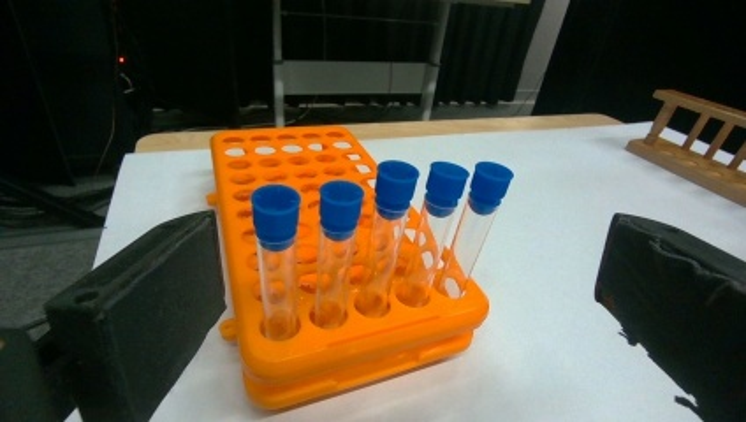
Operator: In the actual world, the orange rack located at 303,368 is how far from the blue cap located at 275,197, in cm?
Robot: Close to 7.8 centimeters.
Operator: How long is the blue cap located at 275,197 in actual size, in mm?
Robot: Probably 23 millimeters.
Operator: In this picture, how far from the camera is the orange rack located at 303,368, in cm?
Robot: Estimated at 16.2 centimeters.
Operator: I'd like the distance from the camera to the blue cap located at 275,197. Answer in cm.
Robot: Somewhere near 13.2 centimeters.
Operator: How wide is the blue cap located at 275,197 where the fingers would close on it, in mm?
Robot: I'd put it at 14 millimeters.
